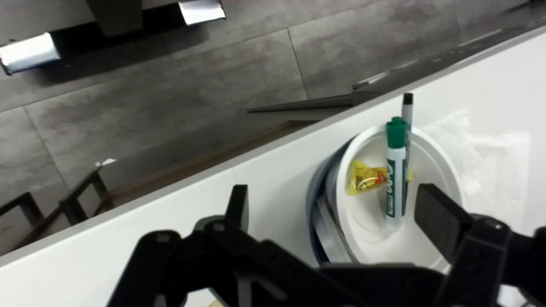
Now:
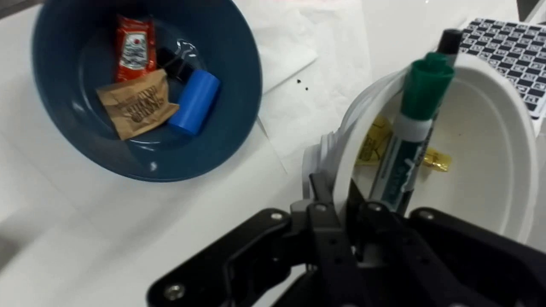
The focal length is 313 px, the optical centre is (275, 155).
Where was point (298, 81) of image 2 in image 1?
hidden
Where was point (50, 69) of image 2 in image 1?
[315, 202]
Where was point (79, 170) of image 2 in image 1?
hidden
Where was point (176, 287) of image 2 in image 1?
on the gripper
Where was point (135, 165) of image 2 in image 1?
hidden
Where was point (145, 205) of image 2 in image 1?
hidden
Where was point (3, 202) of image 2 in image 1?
hidden
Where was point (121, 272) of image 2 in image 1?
out of view
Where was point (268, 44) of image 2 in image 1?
hidden
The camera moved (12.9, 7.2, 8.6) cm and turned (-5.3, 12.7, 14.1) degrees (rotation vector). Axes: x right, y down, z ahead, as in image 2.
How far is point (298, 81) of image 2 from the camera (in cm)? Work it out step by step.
In image 1: hidden, so can't triangulate
Depth by eye ≈ 39.7 cm
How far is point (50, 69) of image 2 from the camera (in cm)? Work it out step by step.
In image 1: (315, 202)
Lens distortion: small
Without the rotation = (315, 202) rotated by (5.3, -12.7, -14.1) degrees = (252, 170)
Disparity in x = 252 - 50 = 202 px
Pixels from centre = 252 - 275 = -23 px
Depth = (focal length × move right - pixels from centre × move ahead) / disparity = (313 × 12.9 - (-23) × 8.6) / 202 = (4037.7 - (-197.8)) / 202 = 4235.5 / 202 = 21.0 cm
